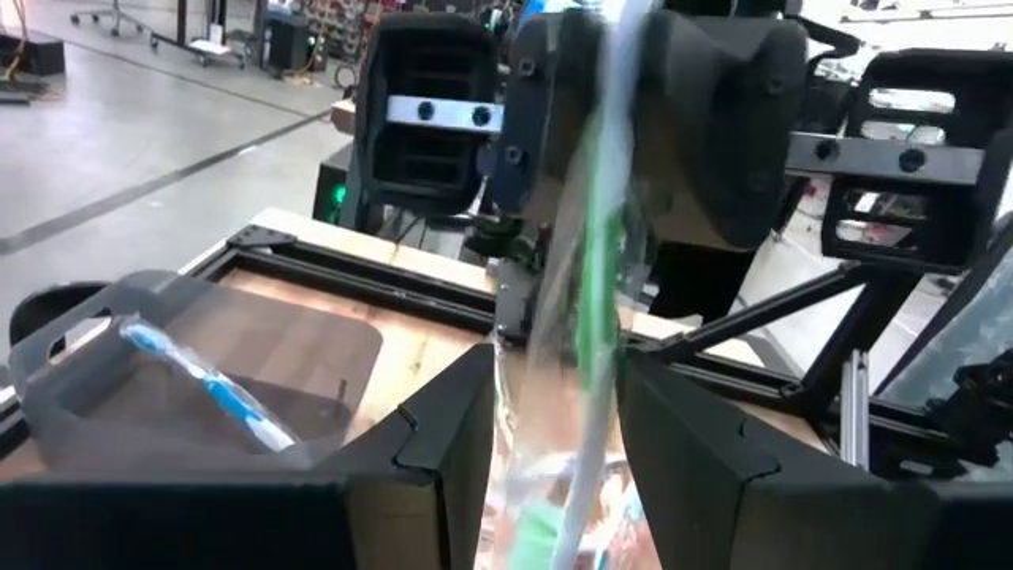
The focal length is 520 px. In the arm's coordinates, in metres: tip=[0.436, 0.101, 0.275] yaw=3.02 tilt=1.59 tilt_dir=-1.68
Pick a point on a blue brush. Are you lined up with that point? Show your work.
Blue brush: at (200, 376)
Where the gripper would land if it went straight down: (557, 378)
Gap right in the picture: about -0.201 m
Gap up in the picture: about 0.237 m
Picture right, in the arm's axes = (cos(yaw), sin(yaw)) = (cos(3.02), sin(3.02)) = (-0.993, 0.121)
Picture up, in the arm's axes = (-sin(yaw), cos(yaw)) = (-0.121, -0.993)
Move = gap right * picture right + gap up * picture up = -0.201 * (-0.993, 0.121) + 0.237 * (-0.121, -0.993) = (0.171, -0.260) m
New position = tip + move = (0.436, 0.101) + (0.171, -0.260) = (0.607, -0.159) m
Distance to move = sqrt(0.171^2 + (-0.260)^2) = 0.311 m
Lined up (within 0.02 m)? 0.311 >= 0.02, so no
